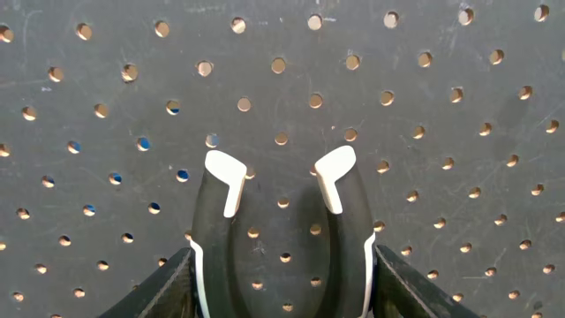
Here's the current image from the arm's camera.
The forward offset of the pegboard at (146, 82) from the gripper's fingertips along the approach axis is 0.029m.
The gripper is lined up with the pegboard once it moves 0.048m left and 0.054m up.
